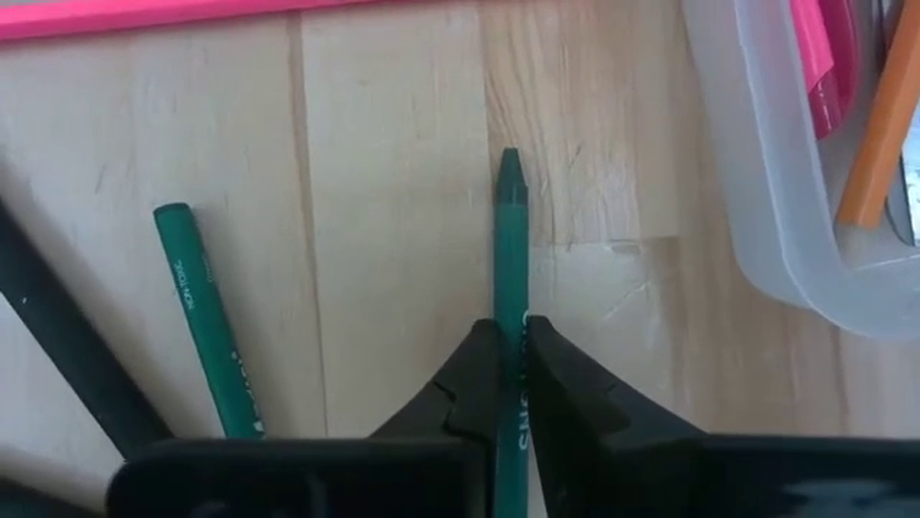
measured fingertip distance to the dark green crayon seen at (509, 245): 1.0 inches
